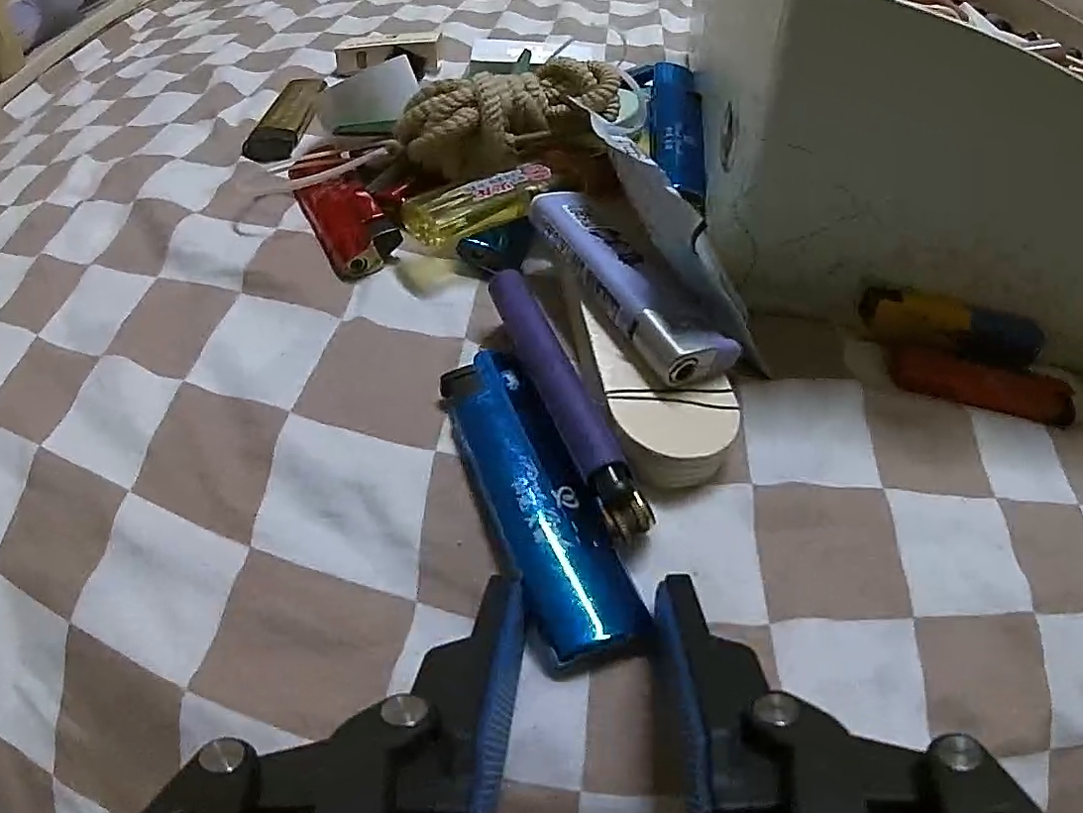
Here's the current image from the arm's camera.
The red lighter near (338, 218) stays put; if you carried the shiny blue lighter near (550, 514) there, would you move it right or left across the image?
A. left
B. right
A
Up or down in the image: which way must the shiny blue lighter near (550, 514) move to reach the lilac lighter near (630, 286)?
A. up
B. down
A
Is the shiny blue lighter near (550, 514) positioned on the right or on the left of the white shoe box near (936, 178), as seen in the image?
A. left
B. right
A
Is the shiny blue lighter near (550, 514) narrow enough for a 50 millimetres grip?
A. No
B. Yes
B
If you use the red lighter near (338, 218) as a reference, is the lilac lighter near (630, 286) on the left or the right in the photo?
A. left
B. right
B
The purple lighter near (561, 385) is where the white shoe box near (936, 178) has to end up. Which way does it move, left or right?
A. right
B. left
B
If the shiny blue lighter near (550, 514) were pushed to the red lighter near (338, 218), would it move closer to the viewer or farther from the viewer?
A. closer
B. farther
B
